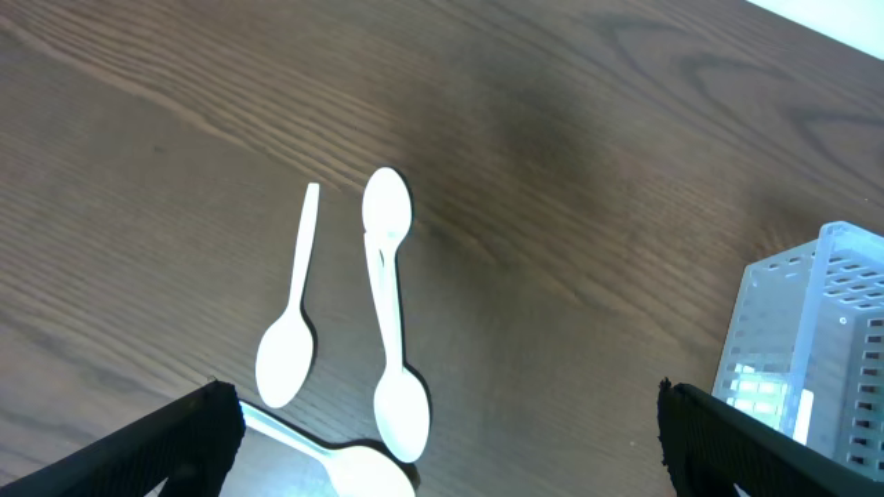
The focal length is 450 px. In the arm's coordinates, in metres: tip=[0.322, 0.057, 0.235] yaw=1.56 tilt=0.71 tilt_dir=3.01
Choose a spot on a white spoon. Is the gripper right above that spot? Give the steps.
White spoon: at (401, 394)
Where the gripper would land: (409, 376)
Error right in the image ~ -0.005 m
Error up in the image ~ -0.012 m
Image right, in the arm's axes = (cos(yaw), sin(yaw)) = (cos(1.56), sin(1.56)) = (0.011, 1.000)
Image up, in the arm's axes = (-sin(yaw), cos(yaw)) = (-1.000, 0.011)
Move = error right * image right + error up * image up = -0.005 * (0.011, 1.000) + (-0.012) * (-1.000, 0.011) = (0.012, -0.005) m
Target = tip + move = (0.322, 0.057) + (0.012, -0.005) = (0.334, 0.052) m
Distance to move = sqrt(0.012**2 + (-0.005)**2) = 0.013 m
Lined up (within 0.02 m)? 0.013 < 0.02, so yes
